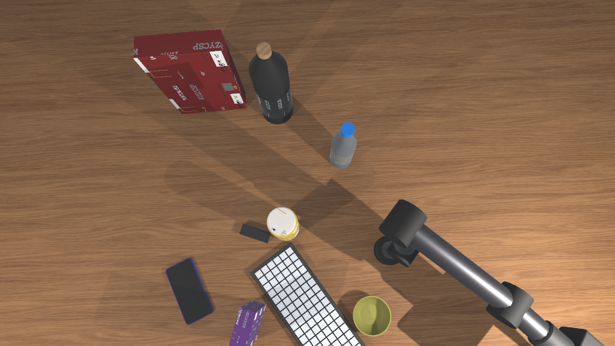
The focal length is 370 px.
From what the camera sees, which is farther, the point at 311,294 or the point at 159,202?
the point at 159,202

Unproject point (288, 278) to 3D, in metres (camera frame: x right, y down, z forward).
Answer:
(-0.048, 0.265, 0.931)

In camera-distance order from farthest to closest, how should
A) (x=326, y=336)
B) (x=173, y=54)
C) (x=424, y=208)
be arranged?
(x=424, y=208) > (x=326, y=336) > (x=173, y=54)

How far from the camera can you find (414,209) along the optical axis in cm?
60.4

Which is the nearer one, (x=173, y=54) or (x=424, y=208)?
(x=173, y=54)

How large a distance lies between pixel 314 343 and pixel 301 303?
9.8 cm

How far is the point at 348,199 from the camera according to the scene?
3.261ft

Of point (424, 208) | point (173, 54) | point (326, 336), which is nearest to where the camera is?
point (173, 54)

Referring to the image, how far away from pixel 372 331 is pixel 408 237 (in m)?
0.410

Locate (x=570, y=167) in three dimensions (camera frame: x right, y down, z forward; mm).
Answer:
(714, -14, 1005)

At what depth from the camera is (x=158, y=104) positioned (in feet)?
3.505

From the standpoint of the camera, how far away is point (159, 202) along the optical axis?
1000 millimetres

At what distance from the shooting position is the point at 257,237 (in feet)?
3.146

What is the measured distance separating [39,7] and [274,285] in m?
1.120

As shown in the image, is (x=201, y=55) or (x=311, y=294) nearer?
(x=201, y=55)

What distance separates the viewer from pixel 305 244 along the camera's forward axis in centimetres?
96.7

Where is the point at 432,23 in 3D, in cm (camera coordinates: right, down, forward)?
(37.7, -45.1, 111.8)

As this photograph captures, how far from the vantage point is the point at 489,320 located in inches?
36.06

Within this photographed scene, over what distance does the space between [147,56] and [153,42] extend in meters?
0.035

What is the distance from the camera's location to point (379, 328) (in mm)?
901

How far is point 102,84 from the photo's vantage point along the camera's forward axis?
1.087 m

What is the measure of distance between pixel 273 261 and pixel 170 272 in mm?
266

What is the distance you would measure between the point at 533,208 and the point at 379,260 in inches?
17.32
